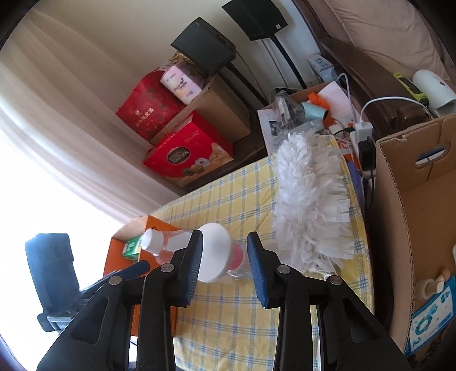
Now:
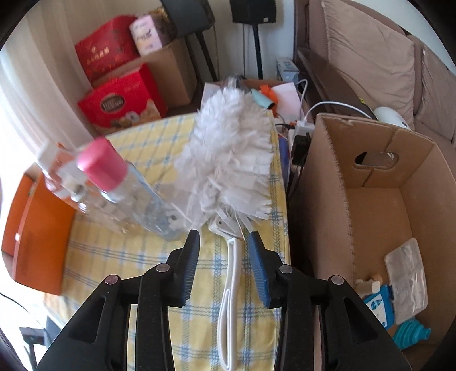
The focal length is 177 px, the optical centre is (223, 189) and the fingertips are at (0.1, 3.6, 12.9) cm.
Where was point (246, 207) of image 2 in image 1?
[336, 253]
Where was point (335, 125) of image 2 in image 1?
[392, 146]
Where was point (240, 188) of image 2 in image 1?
[329, 238]
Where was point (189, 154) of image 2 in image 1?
[283, 219]
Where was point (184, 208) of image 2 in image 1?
[289, 262]
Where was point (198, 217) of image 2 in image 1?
[301, 267]
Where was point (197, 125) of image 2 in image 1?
[278, 181]
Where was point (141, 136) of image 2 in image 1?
[224, 190]
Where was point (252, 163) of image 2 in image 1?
[335, 214]
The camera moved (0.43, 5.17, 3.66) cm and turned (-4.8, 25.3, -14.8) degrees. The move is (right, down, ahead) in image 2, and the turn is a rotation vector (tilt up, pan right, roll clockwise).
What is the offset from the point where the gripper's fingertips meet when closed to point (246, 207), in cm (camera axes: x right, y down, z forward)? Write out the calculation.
In image 1: (336, 253)
Lens distortion: too large to triangulate
Estimated depth ≈ 13.7 cm
Right of the camera = (x − centre x) × depth / focal length = (246 − 223) × 13.7 / 177 = 1.8 cm
Down from the camera = (y − centre y) × depth / focal length = (207 − 189) × 13.7 / 177 = 1.4 cm
Offset = (right, down, depth) − fingertips = (1.8, 1.4, 13.7) − (0.1, 3.6, 12.9) = (1.7, -2.2, 0.8) cm
Between the fingers? no
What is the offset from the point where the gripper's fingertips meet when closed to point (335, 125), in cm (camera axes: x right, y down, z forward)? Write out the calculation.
In image 1: (392, 146)
Lens distortion: too large to triangulate
Estimated depth ≈ 16.0 cm
Right of the camera ≈ 12.7 cm
Down from the camera ≈ -7.2 cm
Offset = (right, down, depth) − fingertips = (12.7, -7.2, 16.0) − (0.1, 3.6, 12.9) = (12.6, -10.8, 3.1) cm
Between the fingers? no
